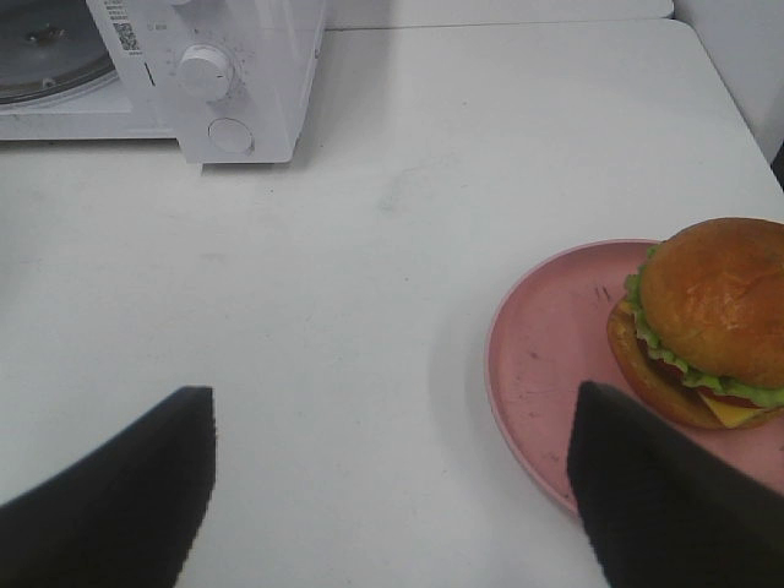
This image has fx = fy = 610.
Ignoring sideways offset, the burger at column 711, row 319 is ahead of the fingertips along the gripper's pointing direction by 185mm.
The left/right displacement of the round pink plate at column 551, row 355 relative to the tool tip is 109mm to the right.
The round pink plate at column 551, row 355 lies ahead of the gripper tips, along the gripper axis, by 249mm.
The horizontal offset in the image from the tool tip to the burger at column 711, row 319 is 169mm to the right.
